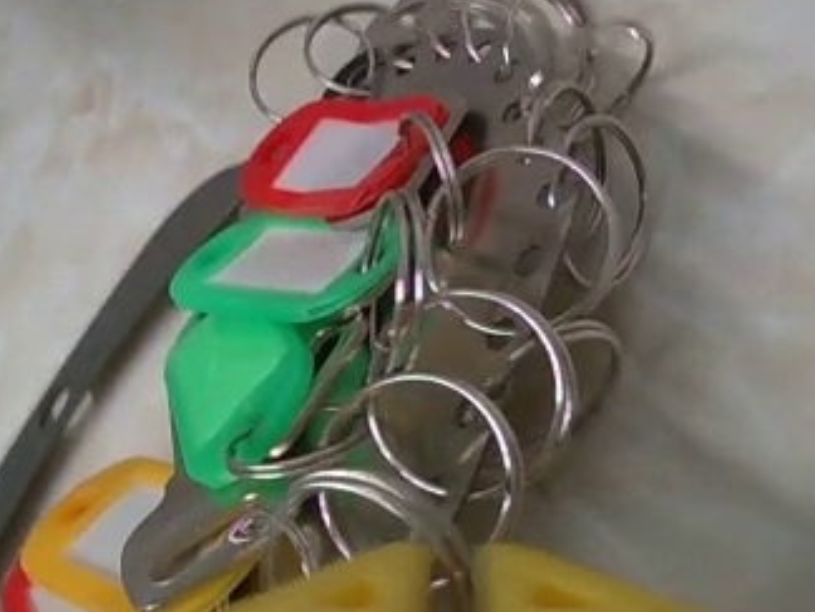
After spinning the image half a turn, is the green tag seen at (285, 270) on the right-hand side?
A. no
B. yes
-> B
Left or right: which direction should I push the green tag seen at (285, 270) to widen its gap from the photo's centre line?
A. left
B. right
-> A
